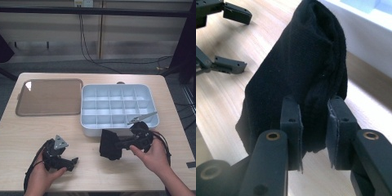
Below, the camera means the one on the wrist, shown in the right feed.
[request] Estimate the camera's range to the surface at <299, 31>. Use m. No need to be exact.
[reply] approximately 0.09 m
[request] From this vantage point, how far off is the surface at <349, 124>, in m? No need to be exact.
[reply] approximately 0.07 m
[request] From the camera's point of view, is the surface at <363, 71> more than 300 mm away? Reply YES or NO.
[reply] NO
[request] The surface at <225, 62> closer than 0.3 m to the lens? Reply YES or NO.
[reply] YES
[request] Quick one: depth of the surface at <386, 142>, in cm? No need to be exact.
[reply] approximately 6 cm
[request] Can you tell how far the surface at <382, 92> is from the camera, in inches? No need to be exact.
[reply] approximately 7 in
